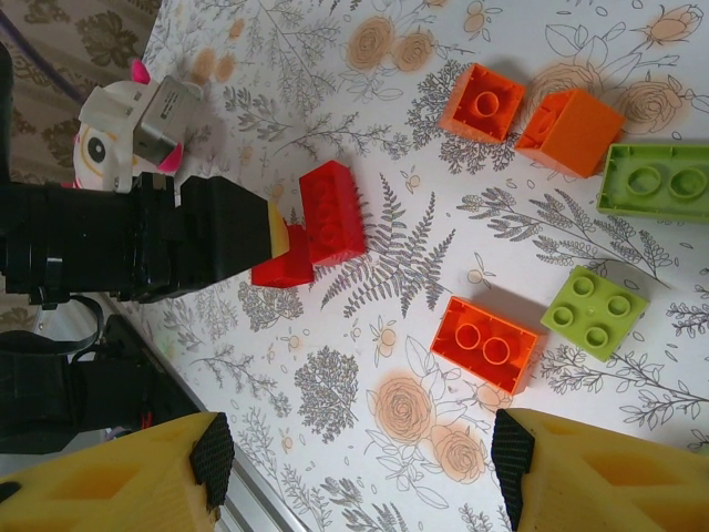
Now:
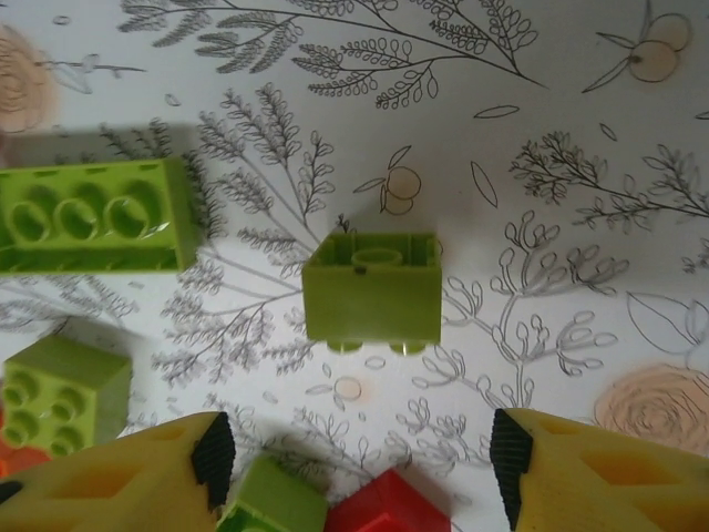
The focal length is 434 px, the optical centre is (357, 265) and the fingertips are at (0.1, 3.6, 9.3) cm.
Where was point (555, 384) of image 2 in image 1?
out of view
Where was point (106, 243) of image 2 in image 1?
[697, 207]
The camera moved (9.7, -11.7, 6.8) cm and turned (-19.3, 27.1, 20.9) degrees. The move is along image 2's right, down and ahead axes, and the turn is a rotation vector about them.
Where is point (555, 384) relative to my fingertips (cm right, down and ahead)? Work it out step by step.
In image 1: out of view, so can't triangulate
Depth by eye ≈ 13.3 cm
Right of the camera = (x - centre x) × depth / focal length = (555 - 357) × 13.3 / 434 = 6.1 cm
Down from the camera = (y - centre y) × depth / focal length = (384 - 265) × 13.3 / 434 = 3.6 cm
Offset = (right, down, depth) - fingertips = (6.1, 3.6, 13.3) - (0.1, 3.6, 9.3) = (6.0, 0.0, 4.0) cm
Between the fingers? no
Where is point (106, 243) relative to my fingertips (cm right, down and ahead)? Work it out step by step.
In image 1: (697, 207)
Lens distortion: small
With the camera's turn undone = (697, 207) rotated by (19.3, -27.1, -20.9) degrees = (405, -4)
Shift in x = 405 - 106 = 299 px
Pixels from centre = 405 - 357 = 48 px
Depth = (focal length × move right - pixels from centre × move ahead) / shift = (434 × 9.7 - 48 × 6.8) / 299 = (4209.8 - 326.4) / 299 = 3883.4 / 299 = 13.0 cm
Right of the camera = (x - centre x) × depth / focal length = (106 - 357) × 13.0 / 434 = -7.5 cm
Down from the camera = (y - centre y) × depth / focal length = (243 - 265) × 13.0 / 434 = -0.7 cm
Offset = (right, down, depth) - fingertips = (-7.5, -0.7, 13.0) - (0.1, 3.6, 9.3) = (-7.6, -4.3, 3.7) cm
Between the fingers? no
